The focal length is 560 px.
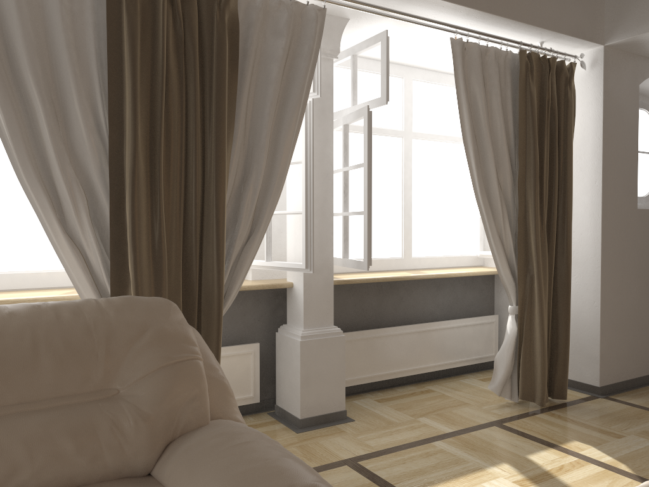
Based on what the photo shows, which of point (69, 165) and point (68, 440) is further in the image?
point (69, 165)

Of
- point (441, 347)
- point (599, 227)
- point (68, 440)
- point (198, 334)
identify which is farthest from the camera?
point (441, 347)

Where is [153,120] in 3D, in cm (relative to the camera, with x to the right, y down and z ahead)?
(-69, -50, 228)

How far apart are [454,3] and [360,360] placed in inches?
86.7

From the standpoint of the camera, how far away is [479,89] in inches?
130

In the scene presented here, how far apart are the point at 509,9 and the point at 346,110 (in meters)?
1.08

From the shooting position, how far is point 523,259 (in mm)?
3472

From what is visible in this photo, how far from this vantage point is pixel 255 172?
258 centimetres

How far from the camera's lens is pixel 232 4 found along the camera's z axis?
245 centimetres

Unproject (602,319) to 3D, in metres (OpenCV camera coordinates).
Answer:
(1.84, 0.50, 3.72)

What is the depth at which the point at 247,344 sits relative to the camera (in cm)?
328

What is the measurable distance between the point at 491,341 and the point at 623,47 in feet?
7.34

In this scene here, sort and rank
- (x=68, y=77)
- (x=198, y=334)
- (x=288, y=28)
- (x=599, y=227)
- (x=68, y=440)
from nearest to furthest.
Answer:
(x=68, y=440) < (x=198, y=334) < (x=68, y=77) < (x=288, y=28) < (x=599, y=227)

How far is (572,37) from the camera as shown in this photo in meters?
3.50

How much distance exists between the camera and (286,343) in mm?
3227

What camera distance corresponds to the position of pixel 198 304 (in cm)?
244

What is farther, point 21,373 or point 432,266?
point 432,266

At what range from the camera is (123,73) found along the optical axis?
222 centimetres

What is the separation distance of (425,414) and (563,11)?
2.59 metres

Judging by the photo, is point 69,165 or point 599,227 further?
point 599,227

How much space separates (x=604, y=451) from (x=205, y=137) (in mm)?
2460

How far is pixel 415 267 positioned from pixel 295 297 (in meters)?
1.28

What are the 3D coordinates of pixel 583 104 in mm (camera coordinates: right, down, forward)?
(1747, -939, 3794)
